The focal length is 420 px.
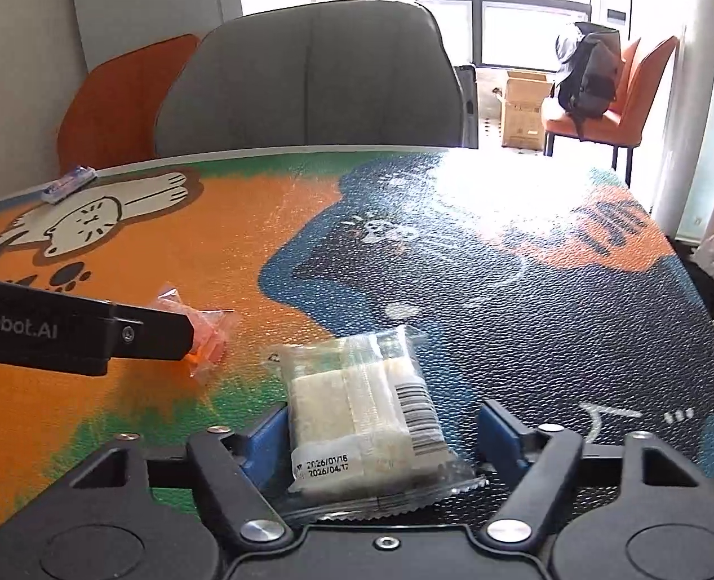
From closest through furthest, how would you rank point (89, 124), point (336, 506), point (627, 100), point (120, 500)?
point (120, 500) < point (336, 506) < point (89, 124) < point (627, 100)

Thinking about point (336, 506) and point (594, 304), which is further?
point (594, 304)

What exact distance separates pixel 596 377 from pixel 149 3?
1.120 m

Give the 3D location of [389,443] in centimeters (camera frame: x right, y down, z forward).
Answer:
(1.0, 4.8, 12.6)

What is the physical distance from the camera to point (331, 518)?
0.111 metres

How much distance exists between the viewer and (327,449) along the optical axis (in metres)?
0.124

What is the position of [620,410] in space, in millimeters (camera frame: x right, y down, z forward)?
(115, 52, 153)

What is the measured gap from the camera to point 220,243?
293 millimetres

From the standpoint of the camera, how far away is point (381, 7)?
51.5 centimetres

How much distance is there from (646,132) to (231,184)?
1951 mm

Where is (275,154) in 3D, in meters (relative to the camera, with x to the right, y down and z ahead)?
(-0.088, -0.144, 0.429)

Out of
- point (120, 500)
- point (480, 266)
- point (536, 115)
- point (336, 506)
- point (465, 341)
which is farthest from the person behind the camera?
point (536, 115)

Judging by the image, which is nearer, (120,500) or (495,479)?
(120,500)

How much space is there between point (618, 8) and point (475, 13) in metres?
1.024

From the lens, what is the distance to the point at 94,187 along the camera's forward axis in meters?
0.454

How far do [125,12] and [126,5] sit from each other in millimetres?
17

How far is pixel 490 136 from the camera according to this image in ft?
8.075

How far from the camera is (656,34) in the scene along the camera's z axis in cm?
117.3

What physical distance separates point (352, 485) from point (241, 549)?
2.66 inches

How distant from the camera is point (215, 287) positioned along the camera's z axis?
25.2 cm

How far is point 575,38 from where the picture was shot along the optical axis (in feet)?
4.305

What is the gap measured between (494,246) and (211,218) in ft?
0.723

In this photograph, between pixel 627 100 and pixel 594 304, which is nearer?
pixel 594 304
